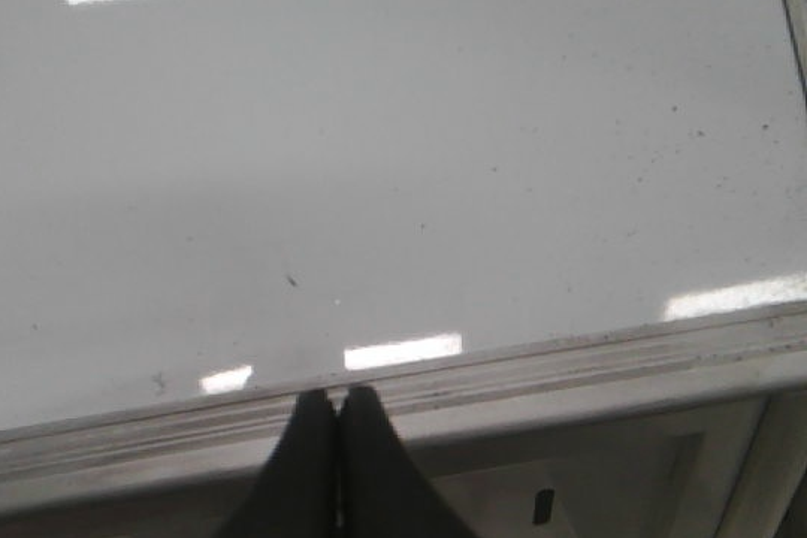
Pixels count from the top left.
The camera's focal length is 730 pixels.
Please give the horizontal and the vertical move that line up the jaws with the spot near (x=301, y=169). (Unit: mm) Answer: left 8 mm / up 21 mm
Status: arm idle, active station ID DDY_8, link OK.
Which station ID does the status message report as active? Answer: DDY_8
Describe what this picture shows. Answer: A glossy pale grey panel with dark specks and bright light reflections sits above a ridged, light-coloured edge, with dark gripper fingers poking in from below.
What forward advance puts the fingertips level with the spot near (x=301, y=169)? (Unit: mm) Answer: approx. 89 mm
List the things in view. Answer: glossy pale panel, ridged edge strip, dark specks, light reflections, gripper fingers
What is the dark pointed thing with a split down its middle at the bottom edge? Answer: the gripper's fingers
